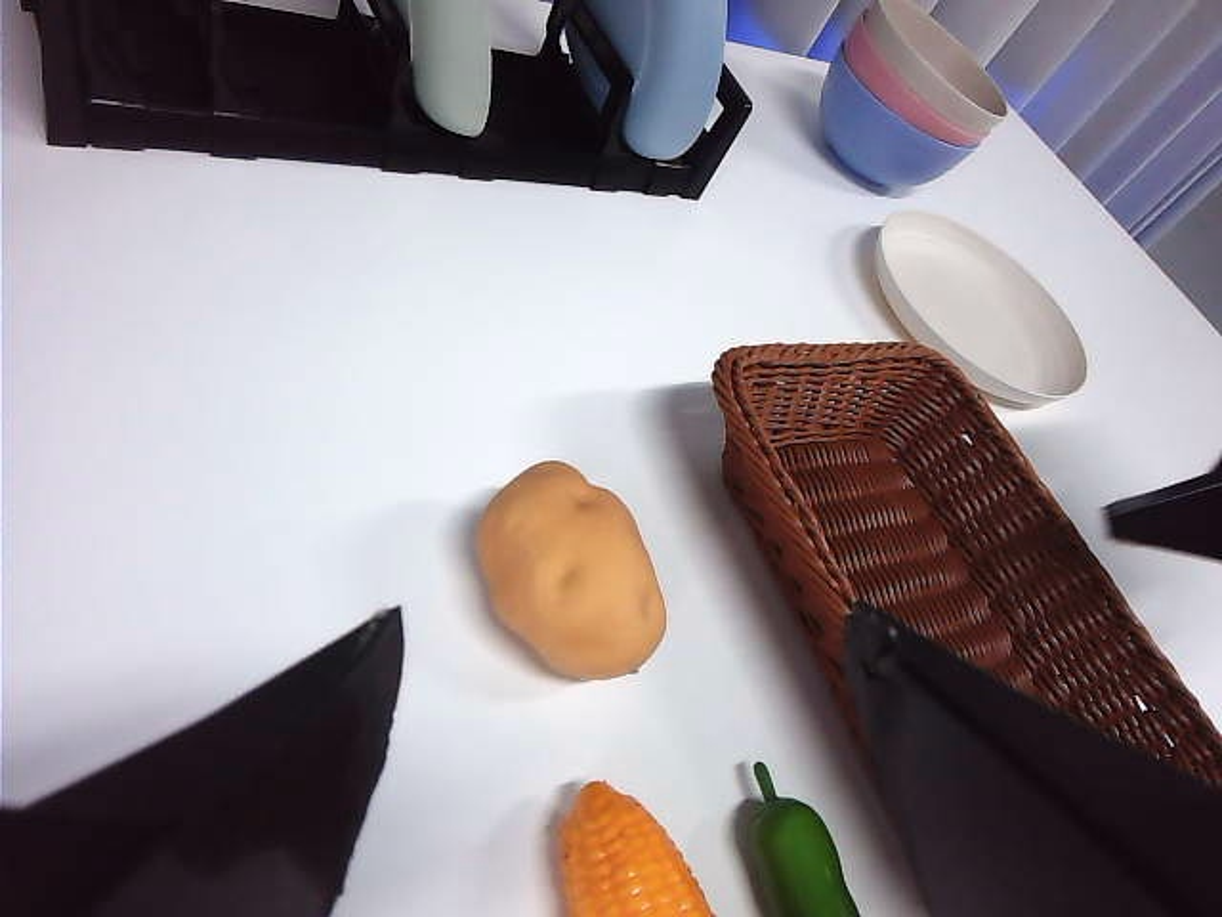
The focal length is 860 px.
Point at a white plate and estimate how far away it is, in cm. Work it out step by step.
Location: (978, 308)
Edges: (876, 233), (1078, 388)
Apparent size = √((1078 − 876)² + (388 − 233)²) = 255 px
Actual size ≈ 19.6 cm
Depth = focal length × actual size / apparent size = 860 × 19.6 / 255 = 66.1 cm
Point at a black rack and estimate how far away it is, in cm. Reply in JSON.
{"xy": [289, 115], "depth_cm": 47.4}
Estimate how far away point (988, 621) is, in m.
0.47
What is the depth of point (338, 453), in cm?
38.8
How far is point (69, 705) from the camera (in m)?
0.29
